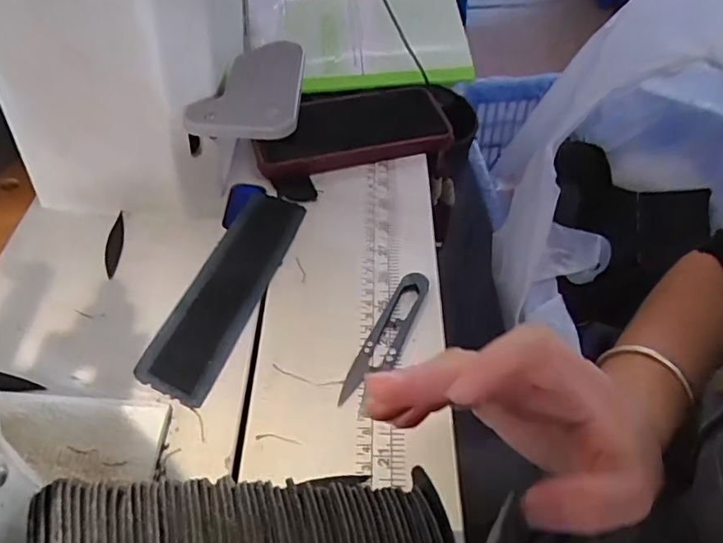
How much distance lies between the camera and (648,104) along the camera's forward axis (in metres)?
0.810

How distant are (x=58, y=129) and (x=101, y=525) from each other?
271mm

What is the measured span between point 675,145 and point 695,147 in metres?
0.026

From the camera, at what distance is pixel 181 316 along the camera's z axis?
1.158ft

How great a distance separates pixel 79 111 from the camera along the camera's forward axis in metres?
0.342

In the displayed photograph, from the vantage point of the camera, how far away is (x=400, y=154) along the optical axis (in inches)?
17.98

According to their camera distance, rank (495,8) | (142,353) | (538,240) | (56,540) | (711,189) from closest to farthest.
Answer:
(56,540) → (142,353) → (538,240) → (711,189) → (495,8)

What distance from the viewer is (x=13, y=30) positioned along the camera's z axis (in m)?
0.307

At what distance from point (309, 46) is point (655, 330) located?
0.378m

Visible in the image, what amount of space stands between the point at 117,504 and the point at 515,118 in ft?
2.767

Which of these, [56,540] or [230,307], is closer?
[56,540]

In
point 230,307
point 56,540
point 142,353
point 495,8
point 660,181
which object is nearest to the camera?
point 56,540

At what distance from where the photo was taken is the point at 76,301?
35.1 centimetres

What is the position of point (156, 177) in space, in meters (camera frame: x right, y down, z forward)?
(-0.143, -0.065, 0.383)

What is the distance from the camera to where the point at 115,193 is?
0.391 m

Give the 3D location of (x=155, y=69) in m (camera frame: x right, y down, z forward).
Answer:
(-0.121, -0.119, 0.324)

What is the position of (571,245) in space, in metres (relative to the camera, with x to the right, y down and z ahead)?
(0.226, -0.028, 0.600)

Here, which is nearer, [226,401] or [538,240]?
[226,401]

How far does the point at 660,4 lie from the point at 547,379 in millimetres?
490

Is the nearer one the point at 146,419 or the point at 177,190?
the point at 146,419

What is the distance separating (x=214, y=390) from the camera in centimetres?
32.2

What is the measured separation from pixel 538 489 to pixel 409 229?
0.233 meters

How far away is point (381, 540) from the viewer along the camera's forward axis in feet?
0.569
